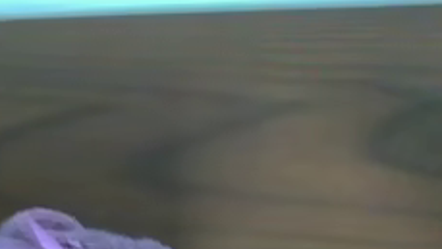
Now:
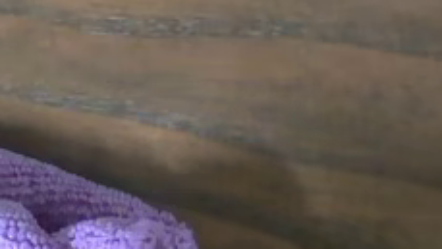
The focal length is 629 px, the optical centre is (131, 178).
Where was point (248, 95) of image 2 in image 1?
out of view
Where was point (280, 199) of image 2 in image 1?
out of view
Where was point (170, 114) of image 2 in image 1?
out of view
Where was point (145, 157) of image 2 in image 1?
out of view
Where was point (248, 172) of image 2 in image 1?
out of view
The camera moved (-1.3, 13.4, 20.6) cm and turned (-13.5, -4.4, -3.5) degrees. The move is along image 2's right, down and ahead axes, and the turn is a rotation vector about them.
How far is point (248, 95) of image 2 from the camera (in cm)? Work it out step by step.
Same point in image 1: out of view, so can't triangulate
Depth ≈ 12.7 cm
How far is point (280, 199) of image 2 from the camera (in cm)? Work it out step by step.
Same point in image 1: out of view, so can't triangulate
Depth ≈ 12.3 cm
